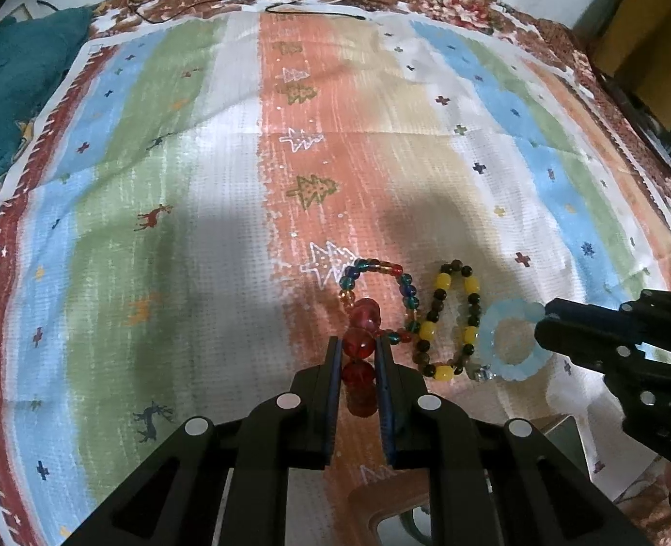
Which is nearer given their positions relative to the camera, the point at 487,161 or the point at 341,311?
the point at 341,311

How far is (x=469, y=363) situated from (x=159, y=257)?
0.250m

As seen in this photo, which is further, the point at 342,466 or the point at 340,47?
the point at 340,47

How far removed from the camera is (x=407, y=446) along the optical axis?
0.208 feet

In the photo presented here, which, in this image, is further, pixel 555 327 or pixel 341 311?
pixel 341 311

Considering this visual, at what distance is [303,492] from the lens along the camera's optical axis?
5.89 inches

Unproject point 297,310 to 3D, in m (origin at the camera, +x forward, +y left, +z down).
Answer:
(0.200, 0.026, 0.025)

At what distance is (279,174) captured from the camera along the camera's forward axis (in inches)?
9.75

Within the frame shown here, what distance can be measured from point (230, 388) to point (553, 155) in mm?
492

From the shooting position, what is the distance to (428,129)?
30.2 cm

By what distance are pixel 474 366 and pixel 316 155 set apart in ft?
0.745

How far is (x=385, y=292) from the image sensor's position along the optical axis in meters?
0.216

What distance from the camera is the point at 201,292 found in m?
0.195

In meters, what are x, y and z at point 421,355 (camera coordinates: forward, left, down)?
(0.199, -0.061, 0.059)

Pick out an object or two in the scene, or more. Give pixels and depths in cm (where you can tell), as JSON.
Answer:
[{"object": "open box", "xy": [560, 433]}, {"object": "multicoloured small-bead bracelet", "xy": [386, 293]}, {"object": "striped cloth", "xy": [182, 196], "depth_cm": 22.4}, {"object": "red bead bracelet", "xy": [360, 342]}, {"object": "yellow-and-dark bead bracelet", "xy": [449, 322]}]

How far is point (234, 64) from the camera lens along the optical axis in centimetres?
30.8

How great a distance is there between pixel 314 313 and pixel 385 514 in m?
0.134

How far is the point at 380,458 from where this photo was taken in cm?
16.9
